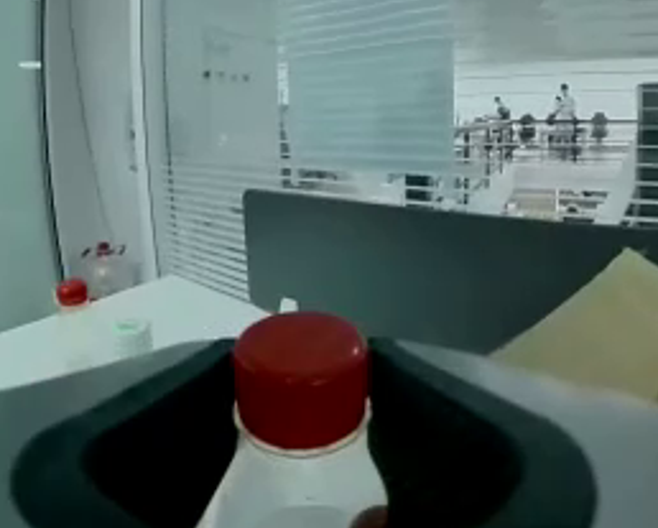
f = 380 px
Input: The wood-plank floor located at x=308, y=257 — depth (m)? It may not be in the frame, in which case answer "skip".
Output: skip
Input: If I drew a straight line from the surface at x=615, y=243 to the surface at x=562, y=156, how long would it be (m)?
Output: Close to 0.137 meters.
Input: Give the depth of the red cap located at x=302, y=383 relative to the camera. Answer in m. It may not be in the frame, in which case answer "skip".
Output: It's 0.093 meters away.
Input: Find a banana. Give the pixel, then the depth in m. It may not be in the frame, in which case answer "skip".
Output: skip
Input: So how far away from us is the surface at x=467, y=98 in this picture (m)?
Output: It's about 0.508 meters away.
